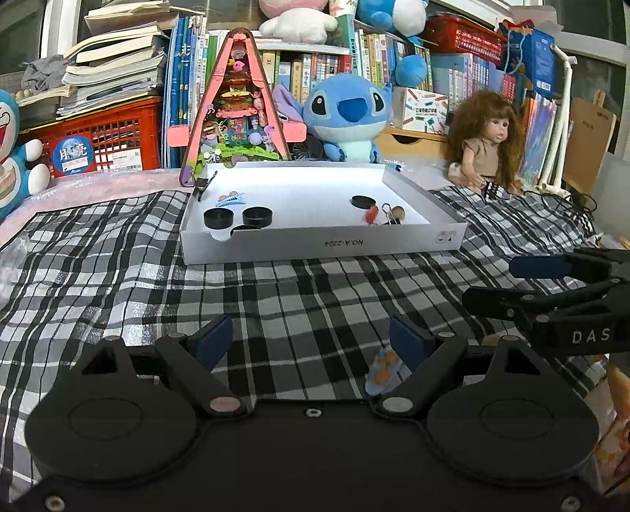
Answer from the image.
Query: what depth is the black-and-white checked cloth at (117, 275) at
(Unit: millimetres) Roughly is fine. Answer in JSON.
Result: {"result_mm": 223}
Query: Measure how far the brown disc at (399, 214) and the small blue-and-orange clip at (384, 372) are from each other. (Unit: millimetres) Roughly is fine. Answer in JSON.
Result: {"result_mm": 237}
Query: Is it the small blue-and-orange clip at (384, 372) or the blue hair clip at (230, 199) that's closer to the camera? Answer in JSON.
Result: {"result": "small blue-and-orange clip"}
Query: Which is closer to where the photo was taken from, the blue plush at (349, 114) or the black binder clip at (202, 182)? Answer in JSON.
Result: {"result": "black binder clip"}
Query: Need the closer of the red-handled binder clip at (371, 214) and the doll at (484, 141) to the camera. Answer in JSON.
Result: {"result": "red-handled binder clip"}
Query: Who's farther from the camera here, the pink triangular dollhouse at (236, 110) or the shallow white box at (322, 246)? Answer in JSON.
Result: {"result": "pink triangular dollhouse"}
